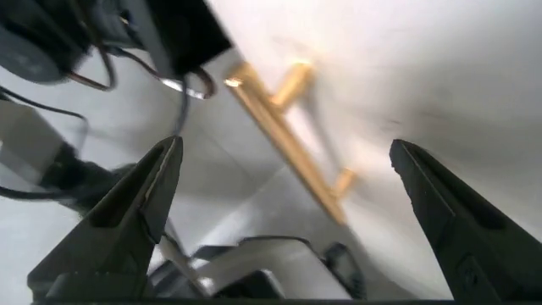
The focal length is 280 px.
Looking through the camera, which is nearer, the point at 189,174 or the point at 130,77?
the point at 130,77

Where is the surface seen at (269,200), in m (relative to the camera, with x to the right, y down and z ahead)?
(-0.004, 0.161, 0.924)

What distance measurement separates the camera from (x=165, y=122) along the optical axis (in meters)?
0.655

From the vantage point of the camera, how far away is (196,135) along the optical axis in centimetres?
71.9

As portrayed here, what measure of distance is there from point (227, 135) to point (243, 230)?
331 mm

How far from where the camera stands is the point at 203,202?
86.3 centimetres

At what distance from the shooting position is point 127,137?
24.63 inches

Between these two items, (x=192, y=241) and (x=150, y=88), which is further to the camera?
(x=192, y=241)

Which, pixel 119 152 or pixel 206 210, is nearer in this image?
pixel 119 152

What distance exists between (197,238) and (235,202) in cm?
17.4

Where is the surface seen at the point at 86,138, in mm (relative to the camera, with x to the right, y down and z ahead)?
(-392, -28, 588)

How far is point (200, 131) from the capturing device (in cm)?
72.0

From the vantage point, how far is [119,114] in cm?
58.9

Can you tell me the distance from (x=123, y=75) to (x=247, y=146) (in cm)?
39.1

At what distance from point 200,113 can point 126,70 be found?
0.193 m

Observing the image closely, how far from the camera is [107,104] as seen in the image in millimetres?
565

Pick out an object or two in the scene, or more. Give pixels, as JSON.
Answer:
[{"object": "handle", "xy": [291, 135]}]

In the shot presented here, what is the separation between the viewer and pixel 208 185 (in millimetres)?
836
